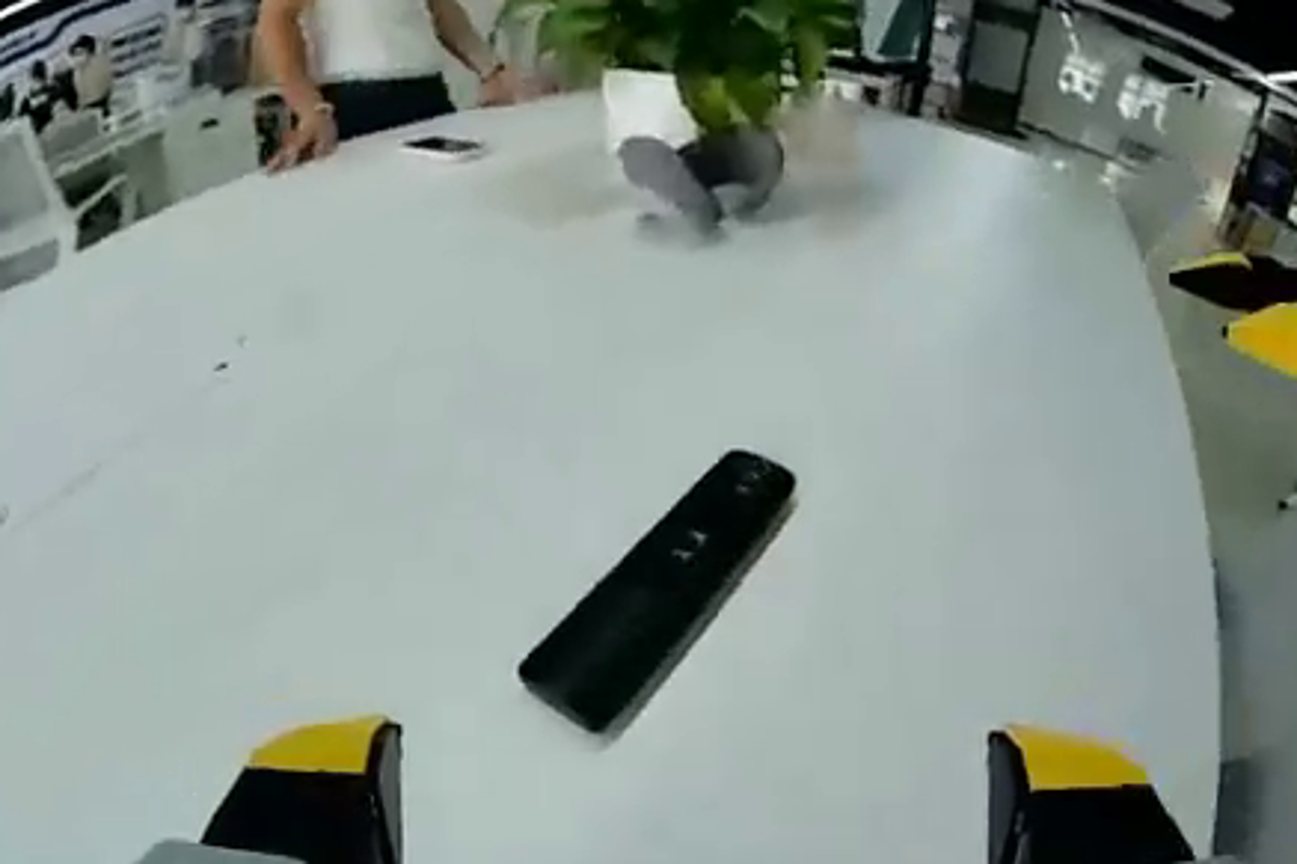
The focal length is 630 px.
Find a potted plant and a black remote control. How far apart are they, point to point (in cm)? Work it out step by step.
Potted plant: pixel (707, 34), depth ≈ 52.6 cm
Black remote control: pixel (654, 604), depth ≈ 22.8 cm
Difference across the image ≈ 44.6 cm
Depth difference = 52.6 - 22.8 = 29.8 cm
Distance = sqrt(difference across the image^2 + depth difference^2) = sqrt(44.6^2 + 29.8^2) = 53.6 cm
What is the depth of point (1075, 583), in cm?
26.2
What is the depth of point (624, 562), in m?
0.243
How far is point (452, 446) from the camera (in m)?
0.302
